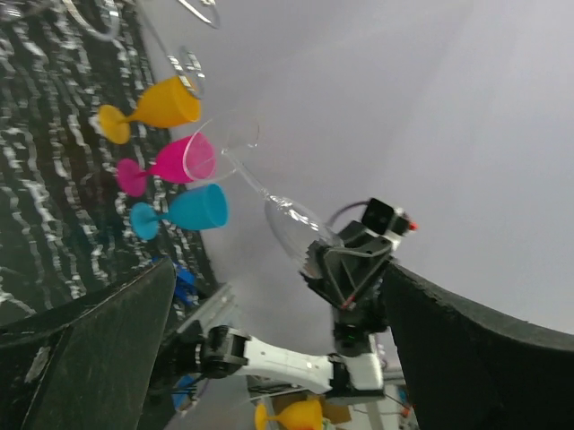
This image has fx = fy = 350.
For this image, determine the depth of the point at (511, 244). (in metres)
It's roughly 0.735 meters from the lens.
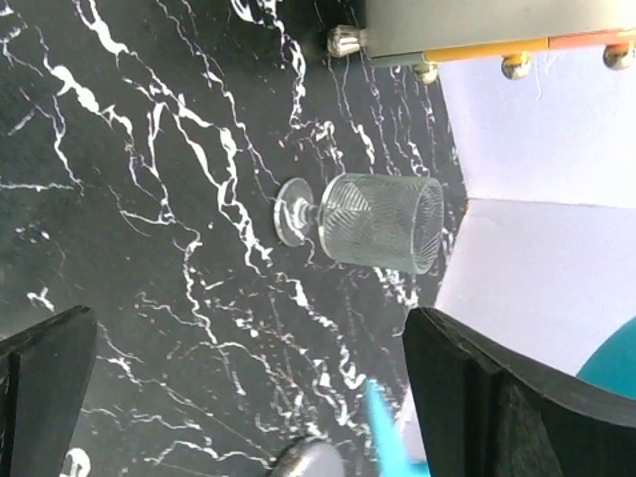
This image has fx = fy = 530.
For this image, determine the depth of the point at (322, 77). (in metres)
It's roughly 0.446 meters from the lens.
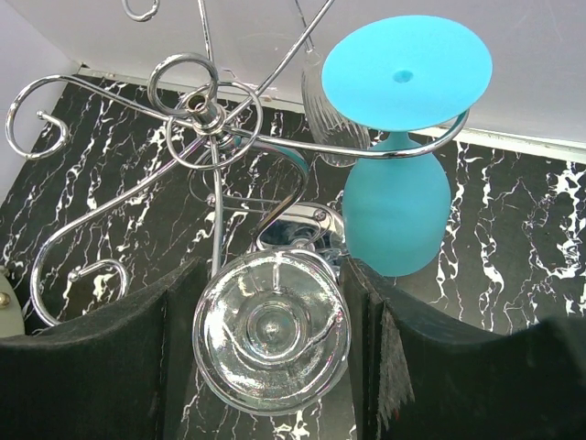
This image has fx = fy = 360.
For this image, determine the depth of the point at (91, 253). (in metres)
It's roughly 0.561 meters from the lens.
